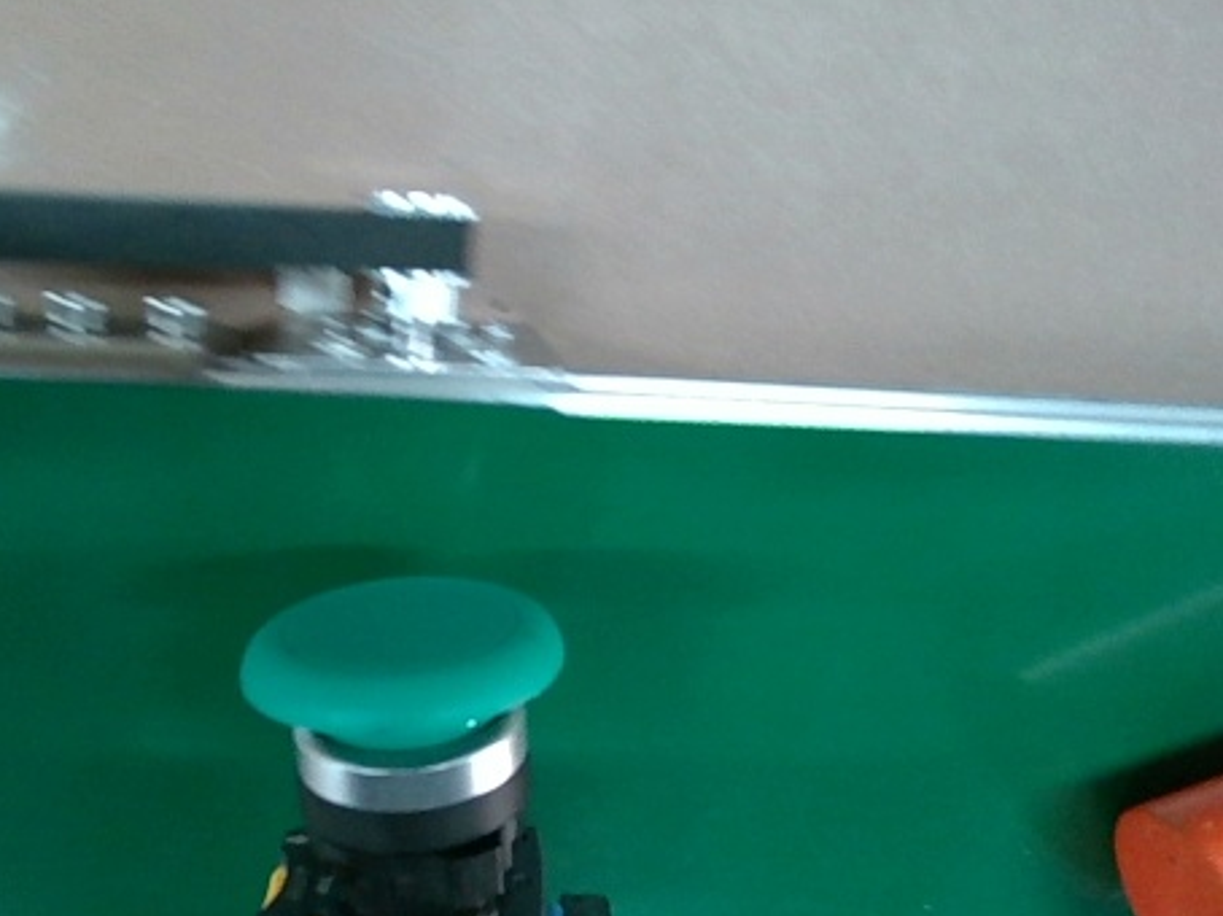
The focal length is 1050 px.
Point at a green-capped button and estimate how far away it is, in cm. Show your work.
Location: (400, 664)
Edges: (243, 664), (561, 664)
Span in the image = 561 − 243 = 318 px
Physical span ≈ 4.0 cm
Distance = focal length × physical span / span in the image = 1050 × 4.0 / 318 = 13.2 cm
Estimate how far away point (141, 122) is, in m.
0.205
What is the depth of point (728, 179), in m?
0.221
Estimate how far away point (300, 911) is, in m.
0.133
